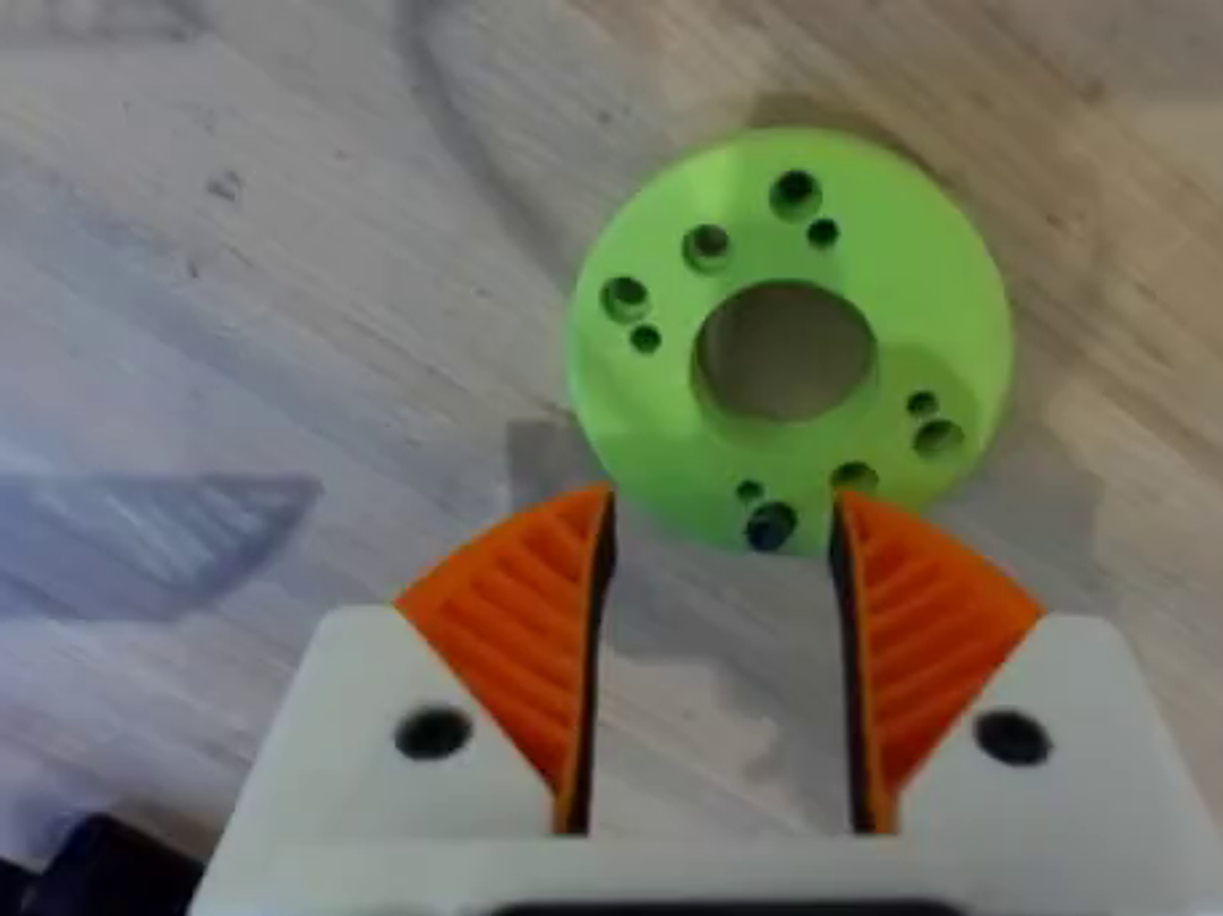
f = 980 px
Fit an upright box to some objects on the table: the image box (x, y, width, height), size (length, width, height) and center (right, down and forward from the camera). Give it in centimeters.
green round disc: [569, 128, 443, 425]; [8.6, 8.0, 2.1]; [3.4, -2.4, 19.9] cm

